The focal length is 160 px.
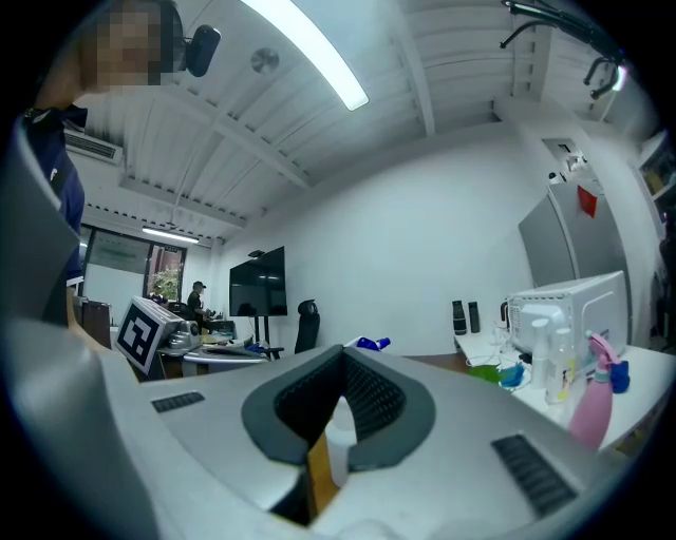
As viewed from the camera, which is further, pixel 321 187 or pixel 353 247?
pixel 321 187

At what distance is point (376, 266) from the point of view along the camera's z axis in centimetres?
137.9

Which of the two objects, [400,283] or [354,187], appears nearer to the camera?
[400,283]

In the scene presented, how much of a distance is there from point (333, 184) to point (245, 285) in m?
1.65

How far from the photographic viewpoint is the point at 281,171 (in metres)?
1.67

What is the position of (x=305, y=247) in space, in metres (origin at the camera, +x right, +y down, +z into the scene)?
(-0.412, -0.269, 1.861)

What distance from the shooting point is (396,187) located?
4.518 feet

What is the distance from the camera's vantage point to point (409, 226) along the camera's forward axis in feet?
4.18

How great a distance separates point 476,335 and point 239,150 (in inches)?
110.68

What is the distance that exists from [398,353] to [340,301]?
69.5 centimetres

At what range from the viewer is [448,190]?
1126mm

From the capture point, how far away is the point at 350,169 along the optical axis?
1.71m

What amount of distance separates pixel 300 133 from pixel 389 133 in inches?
38.17

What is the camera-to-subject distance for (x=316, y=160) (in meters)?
1.77

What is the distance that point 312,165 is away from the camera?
1828 millimetres

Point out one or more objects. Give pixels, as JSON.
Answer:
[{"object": "bottle", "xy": [340, 449]}]

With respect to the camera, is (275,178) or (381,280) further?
(275,178)

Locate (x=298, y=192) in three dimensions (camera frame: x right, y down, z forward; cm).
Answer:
(-60.5, -111.6, 212.4)
